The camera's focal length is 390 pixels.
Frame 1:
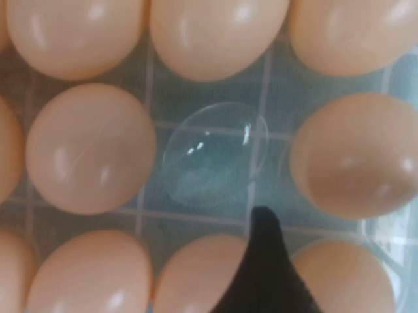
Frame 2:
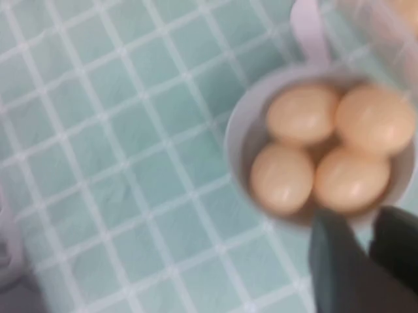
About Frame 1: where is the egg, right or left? left
